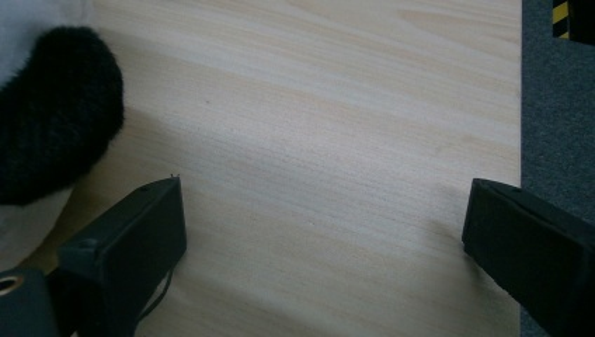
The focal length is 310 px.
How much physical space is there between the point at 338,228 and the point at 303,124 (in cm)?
4.4

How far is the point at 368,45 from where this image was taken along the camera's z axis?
14.3 centimetres

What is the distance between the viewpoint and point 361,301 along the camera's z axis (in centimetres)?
9.3

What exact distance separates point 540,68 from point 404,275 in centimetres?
131.4

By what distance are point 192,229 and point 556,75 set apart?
1.357 m

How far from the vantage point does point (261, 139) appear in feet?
0.391

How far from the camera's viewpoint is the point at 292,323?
90 millimetres

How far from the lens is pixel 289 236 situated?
0.102 metres

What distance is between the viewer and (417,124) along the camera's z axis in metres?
0.123

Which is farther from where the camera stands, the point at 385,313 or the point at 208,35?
the point at 208,35

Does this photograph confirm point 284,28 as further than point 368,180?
Yes

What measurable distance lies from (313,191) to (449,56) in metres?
0.093

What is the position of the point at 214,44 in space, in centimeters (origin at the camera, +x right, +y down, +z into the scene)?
(-3.9, -5.9, 14.4)

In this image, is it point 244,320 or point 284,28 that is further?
point 284,28

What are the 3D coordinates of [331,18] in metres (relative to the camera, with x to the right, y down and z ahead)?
(0.017, -0.075, 0.152)

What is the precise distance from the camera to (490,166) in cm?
11.4

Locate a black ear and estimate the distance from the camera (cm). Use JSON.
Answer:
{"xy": [56, 111], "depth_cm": 5.9}

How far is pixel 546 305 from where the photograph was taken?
0.202ft
